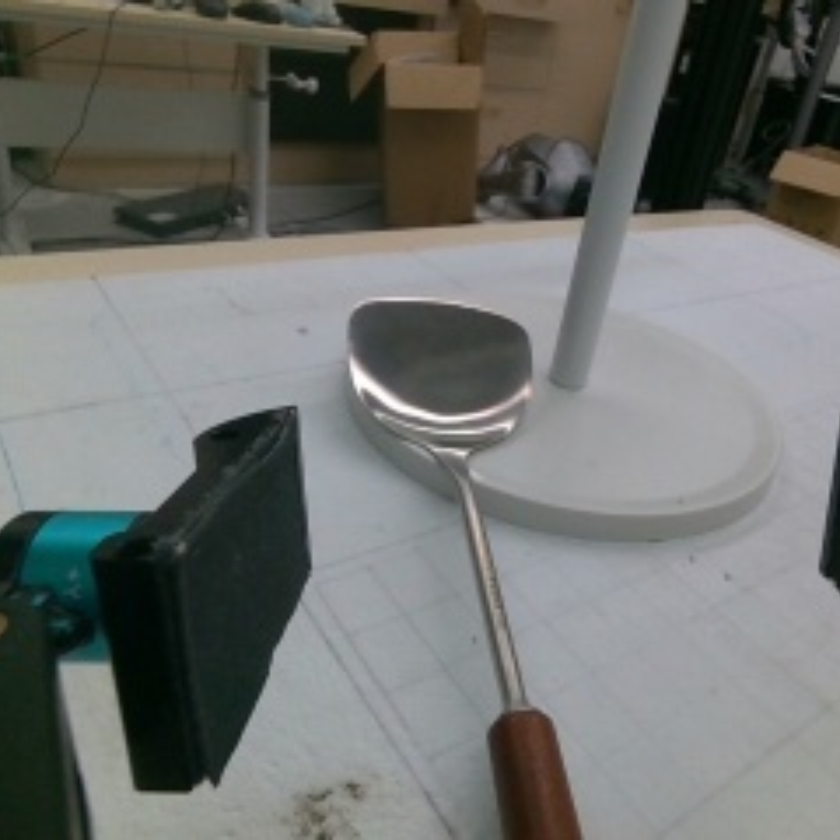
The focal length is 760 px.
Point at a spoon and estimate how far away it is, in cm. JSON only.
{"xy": [439, 355], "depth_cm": 34.5}
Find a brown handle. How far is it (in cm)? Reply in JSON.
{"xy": [537, 806], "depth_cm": 17.5}
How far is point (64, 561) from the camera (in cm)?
7.4
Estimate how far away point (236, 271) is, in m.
0.454
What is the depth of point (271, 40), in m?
1.456
